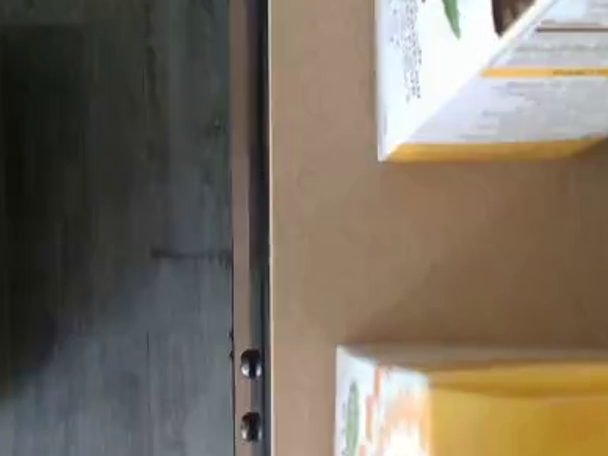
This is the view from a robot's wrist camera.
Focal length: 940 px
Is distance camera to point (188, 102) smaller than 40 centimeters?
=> no
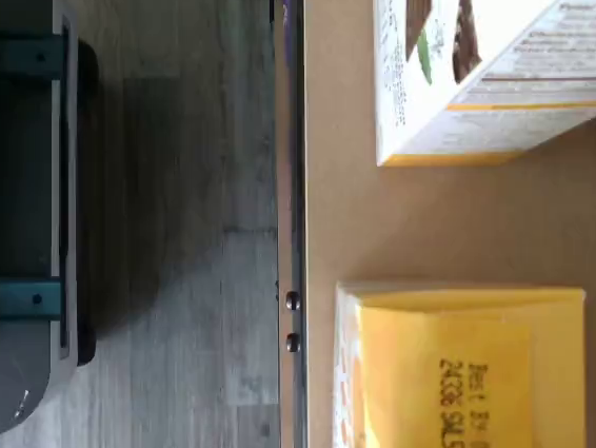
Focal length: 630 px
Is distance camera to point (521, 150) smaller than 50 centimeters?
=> yes
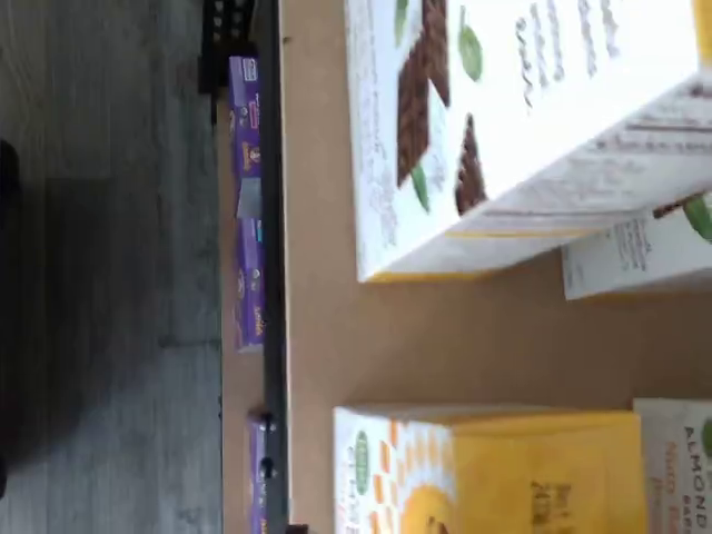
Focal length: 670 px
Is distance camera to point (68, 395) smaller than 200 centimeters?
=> yes
